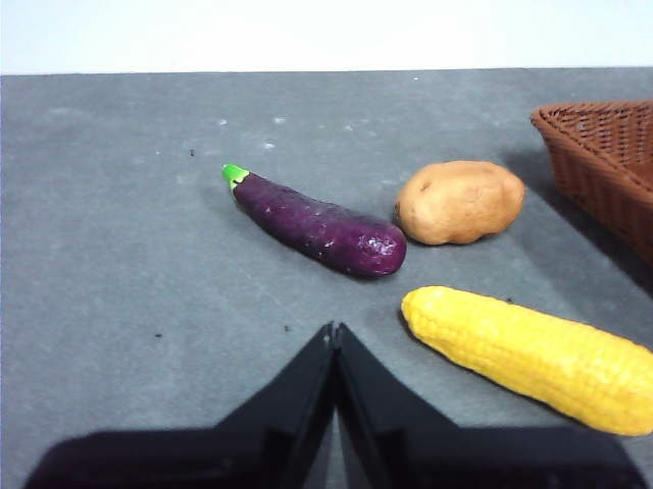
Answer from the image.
Measured left/right from the fingertips, the green stem @ <235, 173> sits 0.08 m left.
By my estimate, the basket @ <602, 129> is 0.43 m from the camera.
For a straight-on approach to the basket @ <602, 129>, shift the end effector 0.25 m right and 0.02 m up.
